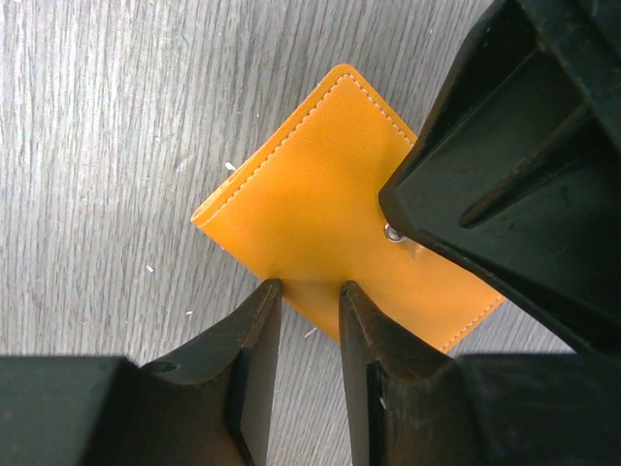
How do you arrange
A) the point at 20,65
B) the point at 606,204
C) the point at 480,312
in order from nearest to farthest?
1. the point at 606,204
2. the point at 20,65
3. the point at 480,312

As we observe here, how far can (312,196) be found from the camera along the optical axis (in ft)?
0.434

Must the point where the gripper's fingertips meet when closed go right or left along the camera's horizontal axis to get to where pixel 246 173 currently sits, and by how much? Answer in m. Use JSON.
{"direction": "left", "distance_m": 0.018}

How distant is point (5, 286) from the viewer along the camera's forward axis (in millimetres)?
152

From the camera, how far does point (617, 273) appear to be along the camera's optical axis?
7.0cm

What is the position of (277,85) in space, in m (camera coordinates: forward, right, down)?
(0.144, -0.011, -0.050)

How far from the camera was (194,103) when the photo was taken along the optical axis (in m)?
0.142

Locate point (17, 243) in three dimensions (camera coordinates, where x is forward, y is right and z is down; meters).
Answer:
(0.148, -0.103, 0.004)

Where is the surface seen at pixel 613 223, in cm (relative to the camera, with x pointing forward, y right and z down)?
(6.8, 5.0, -0.2)

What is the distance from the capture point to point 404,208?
121 mm

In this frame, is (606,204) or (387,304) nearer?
(606,204)

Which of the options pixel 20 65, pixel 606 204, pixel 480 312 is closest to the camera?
pixel 606 204

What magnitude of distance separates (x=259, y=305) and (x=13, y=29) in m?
0.112

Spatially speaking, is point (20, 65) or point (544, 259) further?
point (20, 65)

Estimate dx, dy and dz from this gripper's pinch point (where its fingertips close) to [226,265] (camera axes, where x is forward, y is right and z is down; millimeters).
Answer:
(14, -31, -7)

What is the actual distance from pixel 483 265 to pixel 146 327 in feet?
0.424

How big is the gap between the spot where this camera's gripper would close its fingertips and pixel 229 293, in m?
0.036

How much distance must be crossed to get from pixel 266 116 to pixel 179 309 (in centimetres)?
8.1

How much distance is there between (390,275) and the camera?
14.6 cm

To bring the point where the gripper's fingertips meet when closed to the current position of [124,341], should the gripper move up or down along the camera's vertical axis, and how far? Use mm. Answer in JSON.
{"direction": "down", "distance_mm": 23}

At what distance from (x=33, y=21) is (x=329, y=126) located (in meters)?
0.095

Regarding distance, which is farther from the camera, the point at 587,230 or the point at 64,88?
the point at 64,88

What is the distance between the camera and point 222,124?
14.5 centimetres

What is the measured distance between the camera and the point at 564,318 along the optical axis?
0.251 feet

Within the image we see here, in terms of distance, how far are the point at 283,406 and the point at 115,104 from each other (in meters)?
0.141

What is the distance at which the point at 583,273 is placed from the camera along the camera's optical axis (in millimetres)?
76
